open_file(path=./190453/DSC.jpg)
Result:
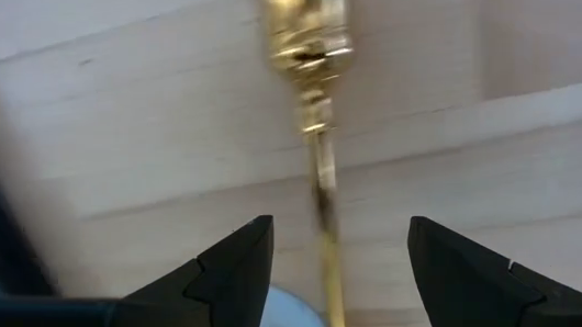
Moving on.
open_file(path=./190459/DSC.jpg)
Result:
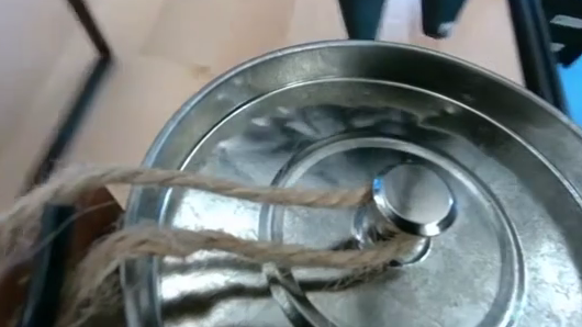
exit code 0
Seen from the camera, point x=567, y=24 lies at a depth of 47.8 cm.
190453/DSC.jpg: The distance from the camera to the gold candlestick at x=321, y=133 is 11.8 cm.
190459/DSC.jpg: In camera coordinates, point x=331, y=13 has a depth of 28.7 cm.
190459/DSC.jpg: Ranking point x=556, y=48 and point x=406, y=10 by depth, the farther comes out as point x=556, y=48.
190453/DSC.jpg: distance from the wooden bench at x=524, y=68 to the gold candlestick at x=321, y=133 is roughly 6.4 cm
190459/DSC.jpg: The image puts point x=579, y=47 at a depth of 50.0 cm.
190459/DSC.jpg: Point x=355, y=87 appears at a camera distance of 16.6 cm.
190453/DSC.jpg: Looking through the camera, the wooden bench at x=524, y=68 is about 10.2 cm away.
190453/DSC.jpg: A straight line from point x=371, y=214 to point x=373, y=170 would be 1.7 cm long.
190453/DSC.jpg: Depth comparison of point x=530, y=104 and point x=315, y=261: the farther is point x=315, y=261.
